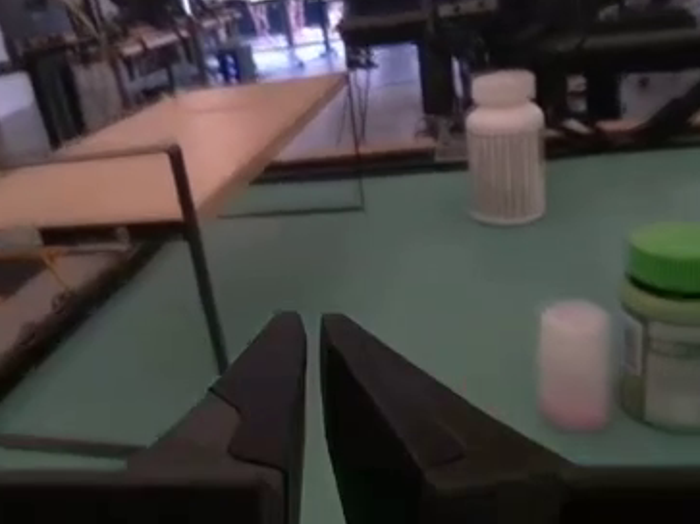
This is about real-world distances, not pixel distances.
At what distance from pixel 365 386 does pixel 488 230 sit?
1.708 feet

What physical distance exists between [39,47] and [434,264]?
3879mm

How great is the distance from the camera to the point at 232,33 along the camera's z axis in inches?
143.20

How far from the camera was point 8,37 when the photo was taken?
3.513 m

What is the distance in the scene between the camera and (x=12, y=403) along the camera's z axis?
415 mm

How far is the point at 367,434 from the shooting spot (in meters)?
0.077

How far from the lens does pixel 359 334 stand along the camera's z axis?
3.82 inches

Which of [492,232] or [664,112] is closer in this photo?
[492,232]

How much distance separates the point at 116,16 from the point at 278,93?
373.0cm

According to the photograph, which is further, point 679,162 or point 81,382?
point 679,162

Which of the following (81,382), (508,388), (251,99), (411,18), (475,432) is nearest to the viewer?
(475,432)

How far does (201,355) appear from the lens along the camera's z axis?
1.468 ft

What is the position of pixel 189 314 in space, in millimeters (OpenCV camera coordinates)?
(-133, 44, 506)

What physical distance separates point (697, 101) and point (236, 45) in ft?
11.067

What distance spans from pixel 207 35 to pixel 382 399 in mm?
3901

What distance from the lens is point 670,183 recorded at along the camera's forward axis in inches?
24.50

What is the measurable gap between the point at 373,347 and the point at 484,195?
1.664 feet

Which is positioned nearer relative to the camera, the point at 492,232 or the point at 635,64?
the point at 492,232

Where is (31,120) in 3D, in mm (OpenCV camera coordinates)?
(-2028, -905, 3701)

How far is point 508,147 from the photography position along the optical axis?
1.807ft

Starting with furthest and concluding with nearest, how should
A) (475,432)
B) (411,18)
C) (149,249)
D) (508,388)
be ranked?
(411,18) > (149,249) > (508,388) > (475,432)

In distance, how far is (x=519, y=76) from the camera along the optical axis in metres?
0.543

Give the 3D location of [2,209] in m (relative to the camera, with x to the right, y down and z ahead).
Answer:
(-0.198, -0.030, 0.330)
